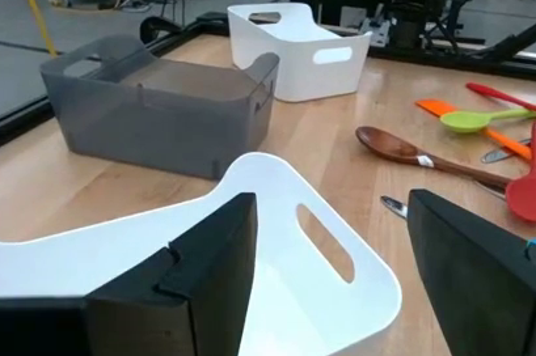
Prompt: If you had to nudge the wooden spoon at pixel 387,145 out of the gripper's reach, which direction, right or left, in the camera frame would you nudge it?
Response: right

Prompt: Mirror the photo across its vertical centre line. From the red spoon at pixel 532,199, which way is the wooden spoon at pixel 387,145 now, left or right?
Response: right

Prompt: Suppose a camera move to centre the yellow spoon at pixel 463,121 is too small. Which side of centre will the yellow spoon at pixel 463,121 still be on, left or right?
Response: right

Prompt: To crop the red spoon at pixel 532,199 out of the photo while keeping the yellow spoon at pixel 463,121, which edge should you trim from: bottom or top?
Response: bottom

